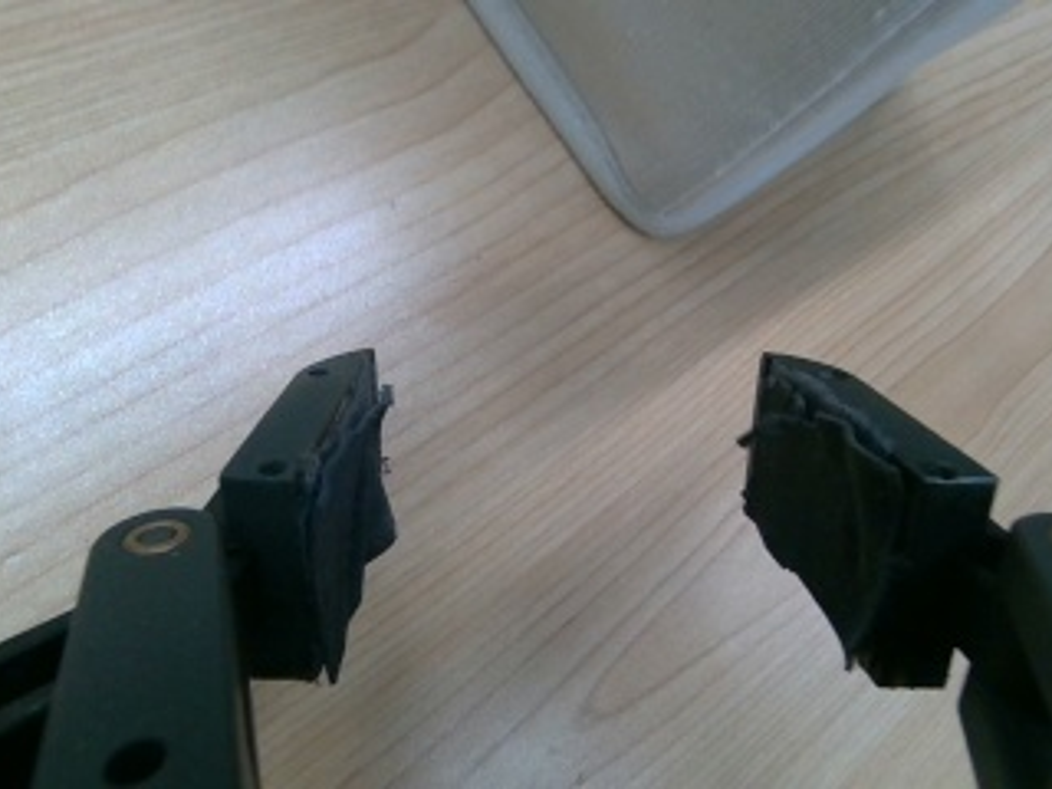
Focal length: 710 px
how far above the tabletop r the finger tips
2.4 centimeters.

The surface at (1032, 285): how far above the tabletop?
0.0 centimeters.

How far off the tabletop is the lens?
12.6 centimeters.

